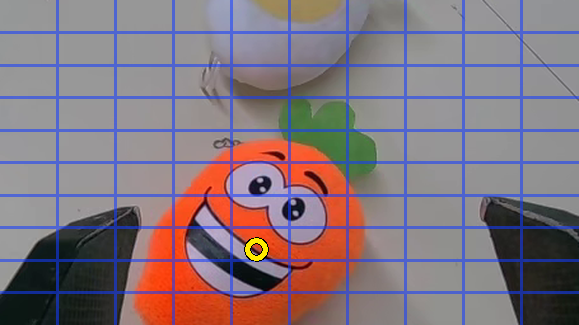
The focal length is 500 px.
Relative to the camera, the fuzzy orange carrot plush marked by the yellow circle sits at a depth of 0.152 m.
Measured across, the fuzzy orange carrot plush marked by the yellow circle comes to 0.059 m.
